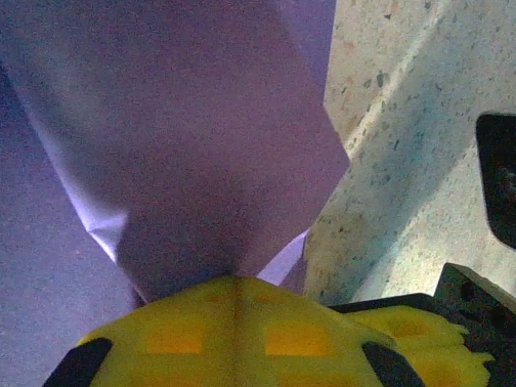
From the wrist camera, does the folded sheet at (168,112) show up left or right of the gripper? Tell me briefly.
Left!
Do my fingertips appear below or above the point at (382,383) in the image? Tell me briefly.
In the image, the fingertips are above the point at (382,383).
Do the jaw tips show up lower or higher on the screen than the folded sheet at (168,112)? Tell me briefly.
In the image, the jaw tips appear lower than the folded sheet at (168,112).
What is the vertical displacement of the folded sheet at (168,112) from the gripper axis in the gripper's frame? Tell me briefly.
51 millimeters up.
